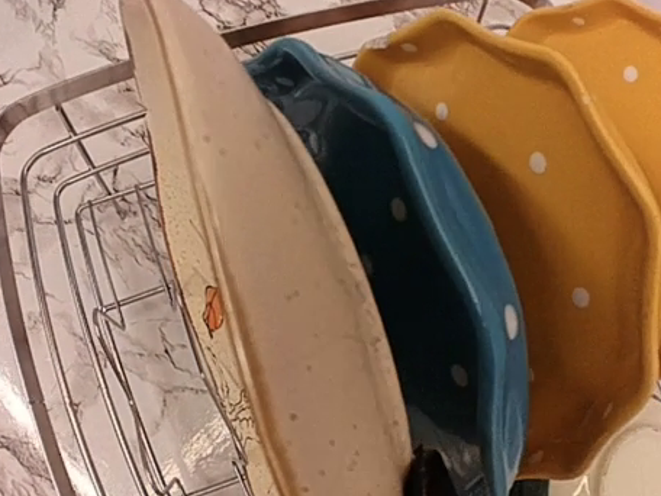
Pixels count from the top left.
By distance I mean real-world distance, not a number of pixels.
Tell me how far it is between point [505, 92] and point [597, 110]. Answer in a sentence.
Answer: The real-world distance between point [505, 92] and point [597, 110] is approximately 4.5 centimeters.
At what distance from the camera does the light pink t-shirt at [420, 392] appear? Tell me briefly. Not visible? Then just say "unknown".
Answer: unknown
